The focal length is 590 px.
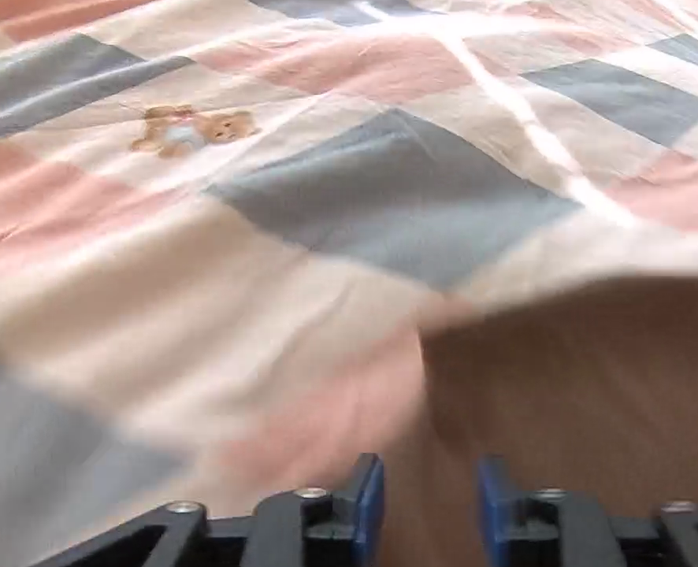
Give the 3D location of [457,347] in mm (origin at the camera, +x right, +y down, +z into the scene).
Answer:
(44, 26, 239)

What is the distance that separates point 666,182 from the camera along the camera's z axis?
39.1cm

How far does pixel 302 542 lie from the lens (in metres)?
0.083

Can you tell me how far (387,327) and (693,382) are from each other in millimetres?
152

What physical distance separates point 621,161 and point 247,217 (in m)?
0.278

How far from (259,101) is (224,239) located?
0.397ft

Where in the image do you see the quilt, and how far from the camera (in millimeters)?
(211,138), 331 millimeters

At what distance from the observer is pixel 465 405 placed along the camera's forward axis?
0.229 m

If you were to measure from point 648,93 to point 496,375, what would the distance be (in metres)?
0.403

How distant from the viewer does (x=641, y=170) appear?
1.302 feet

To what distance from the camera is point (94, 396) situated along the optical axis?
0.216 metres

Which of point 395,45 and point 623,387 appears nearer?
point 623,387

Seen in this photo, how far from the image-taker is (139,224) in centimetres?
27.5

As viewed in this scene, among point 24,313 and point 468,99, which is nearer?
point 24,313

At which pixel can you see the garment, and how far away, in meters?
(644, 405), 0.237 meters

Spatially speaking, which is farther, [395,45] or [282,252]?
[395,45]

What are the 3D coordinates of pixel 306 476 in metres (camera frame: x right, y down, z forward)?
(-0.018, 0.073, 0.218)

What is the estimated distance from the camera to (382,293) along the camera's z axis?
282 mm

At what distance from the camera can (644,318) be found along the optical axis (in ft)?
0.841
